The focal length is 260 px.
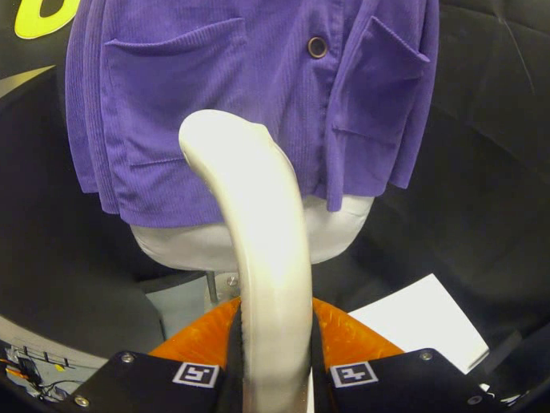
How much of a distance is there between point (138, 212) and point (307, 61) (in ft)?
0.76

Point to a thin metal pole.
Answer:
(212, 285)

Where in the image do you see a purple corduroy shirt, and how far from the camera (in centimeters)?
(228, 50), 18.6 centimeters

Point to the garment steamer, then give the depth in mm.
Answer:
(260,235), 113 mm

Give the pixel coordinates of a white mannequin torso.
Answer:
(228, 243)

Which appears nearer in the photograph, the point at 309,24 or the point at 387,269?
the point at 309,24

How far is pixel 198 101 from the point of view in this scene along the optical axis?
204mm

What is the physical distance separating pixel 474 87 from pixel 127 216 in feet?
2.54

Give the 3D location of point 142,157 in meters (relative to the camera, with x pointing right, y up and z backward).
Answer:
(-0.117, 0.048, -0.208)

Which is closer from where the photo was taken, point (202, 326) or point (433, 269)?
point (202, 326)

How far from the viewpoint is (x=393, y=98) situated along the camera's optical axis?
0.742 feet

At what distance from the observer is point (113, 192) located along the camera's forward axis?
231 mm

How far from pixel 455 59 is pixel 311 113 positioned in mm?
612

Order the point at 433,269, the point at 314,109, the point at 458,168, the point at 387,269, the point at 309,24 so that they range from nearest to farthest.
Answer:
the point at 309,24 < the point at 314,109 < the point at 458,168 < the point at 433,269 < the point at 387,269

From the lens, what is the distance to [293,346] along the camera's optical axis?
0.320ft

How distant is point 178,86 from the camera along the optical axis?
19.1cm

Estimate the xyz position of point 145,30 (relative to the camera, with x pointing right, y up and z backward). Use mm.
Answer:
(-109, 165, -149)

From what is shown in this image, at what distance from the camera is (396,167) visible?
0.31 m

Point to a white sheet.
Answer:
[424, 327]

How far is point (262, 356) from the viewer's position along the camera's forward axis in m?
0.10

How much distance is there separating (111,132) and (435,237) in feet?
2.70

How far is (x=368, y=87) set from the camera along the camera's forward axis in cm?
22.0
